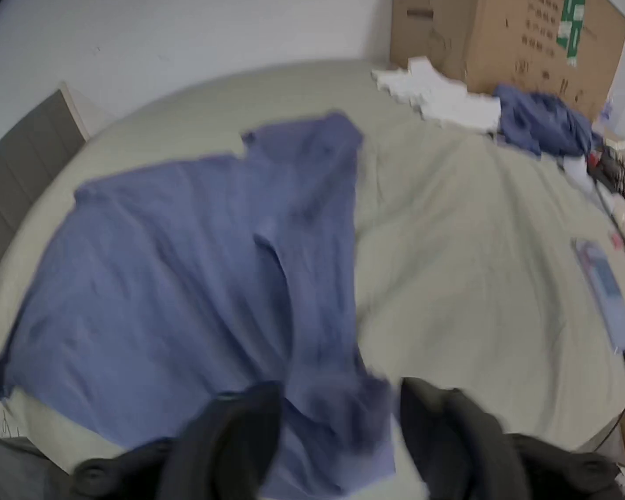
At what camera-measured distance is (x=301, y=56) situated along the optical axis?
2.699ft

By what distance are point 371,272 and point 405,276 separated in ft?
0.095

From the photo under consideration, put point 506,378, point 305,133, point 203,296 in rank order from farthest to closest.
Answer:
1. point 305,133
2. point 203,296
3. point 506,378

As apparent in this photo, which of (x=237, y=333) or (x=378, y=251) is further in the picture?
(x=378, y=251)

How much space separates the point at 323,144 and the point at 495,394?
1.088ft

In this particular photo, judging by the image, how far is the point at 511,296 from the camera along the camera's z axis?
171 mm

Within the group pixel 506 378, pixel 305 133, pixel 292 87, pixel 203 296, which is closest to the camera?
pixel 506 378

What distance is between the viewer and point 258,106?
1.575 feet

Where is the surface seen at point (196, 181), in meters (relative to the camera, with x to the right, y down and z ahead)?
(-0.157, -0.093, 0.310)

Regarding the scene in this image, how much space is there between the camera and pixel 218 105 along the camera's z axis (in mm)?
539

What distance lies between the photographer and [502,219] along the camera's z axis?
225mm

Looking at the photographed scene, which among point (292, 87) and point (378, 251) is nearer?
point (378, 251)

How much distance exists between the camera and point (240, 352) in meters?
0.172

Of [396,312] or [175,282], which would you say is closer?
[396,312]

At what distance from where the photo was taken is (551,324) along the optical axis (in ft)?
0.480

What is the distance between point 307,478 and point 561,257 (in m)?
0.328

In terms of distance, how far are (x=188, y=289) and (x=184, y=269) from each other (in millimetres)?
29

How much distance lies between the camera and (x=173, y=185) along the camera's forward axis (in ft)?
1.027

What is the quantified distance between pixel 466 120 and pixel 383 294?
38.4cm

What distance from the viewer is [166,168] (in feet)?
1.168

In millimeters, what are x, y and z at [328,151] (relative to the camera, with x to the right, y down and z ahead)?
(18, -127, 305)

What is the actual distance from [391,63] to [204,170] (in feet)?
2.730

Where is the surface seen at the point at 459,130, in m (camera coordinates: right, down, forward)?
(0.247, -0.216, 0.355)
